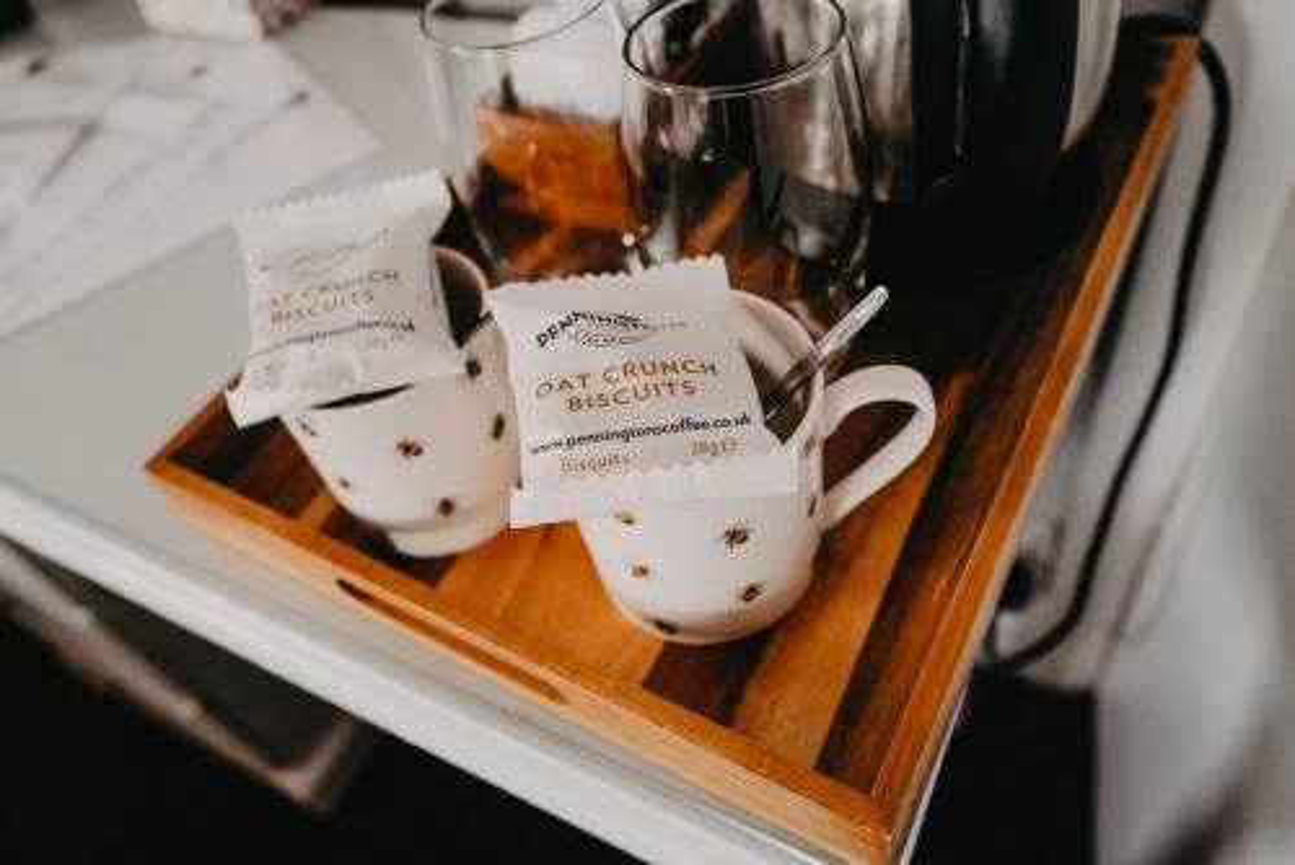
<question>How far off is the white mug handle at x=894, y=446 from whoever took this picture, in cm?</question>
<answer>45.8 cm</answer>
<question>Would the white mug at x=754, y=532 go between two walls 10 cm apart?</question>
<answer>Yes</answer>
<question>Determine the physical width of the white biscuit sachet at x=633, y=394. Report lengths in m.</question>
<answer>0.081 m</answer>
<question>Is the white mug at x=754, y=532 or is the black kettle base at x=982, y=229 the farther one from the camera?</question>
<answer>The black kettle base</answer>
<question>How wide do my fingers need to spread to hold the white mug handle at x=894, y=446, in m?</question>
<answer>0.032 m</answer>
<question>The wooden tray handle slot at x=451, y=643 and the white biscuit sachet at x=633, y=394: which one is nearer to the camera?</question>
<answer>The white biscuit sachet</answer>
